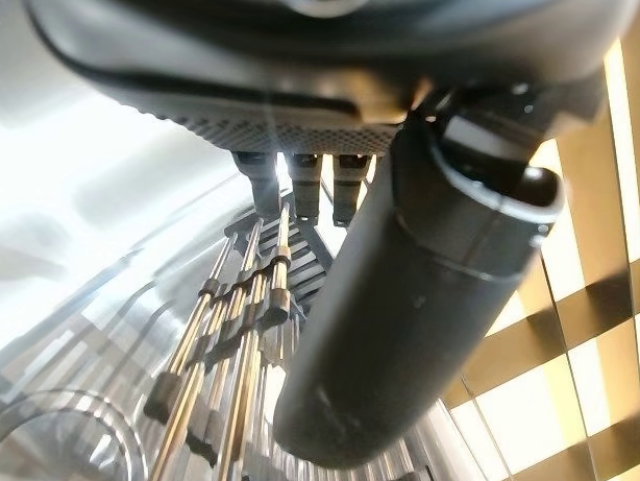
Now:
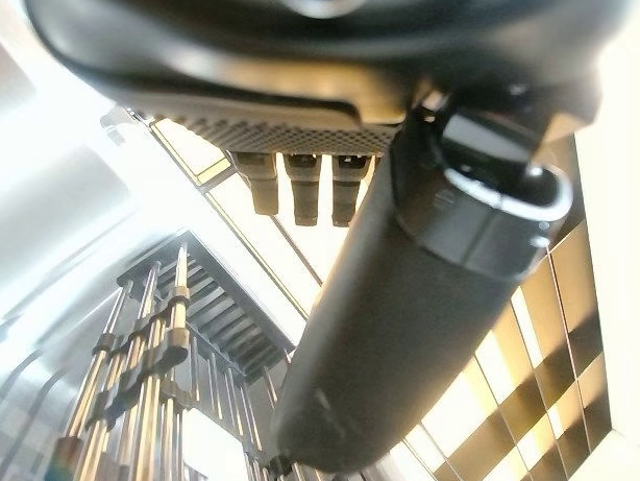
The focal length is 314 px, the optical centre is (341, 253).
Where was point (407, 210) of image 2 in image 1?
on the gripper
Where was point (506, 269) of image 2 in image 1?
on the gripper
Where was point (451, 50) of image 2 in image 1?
on the gripper
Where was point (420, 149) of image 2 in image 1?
on the gripper
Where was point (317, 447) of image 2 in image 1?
on the gripper
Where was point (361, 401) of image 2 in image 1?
on the gripper
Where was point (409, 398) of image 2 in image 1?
on the gripper
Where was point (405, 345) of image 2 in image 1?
on the gripper
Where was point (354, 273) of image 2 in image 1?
on the gripper
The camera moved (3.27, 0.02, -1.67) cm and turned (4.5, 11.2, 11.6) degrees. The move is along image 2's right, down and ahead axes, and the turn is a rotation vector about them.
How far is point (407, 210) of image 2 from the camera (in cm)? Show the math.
Match in image 1: it moves with the camera, so can't triangulate
Estimated depth: about 5.0 cm
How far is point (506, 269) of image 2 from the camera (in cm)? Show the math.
Match in image 1: it moves with the camera, so can't triangulate
Estimated depth: about 5.1 cm
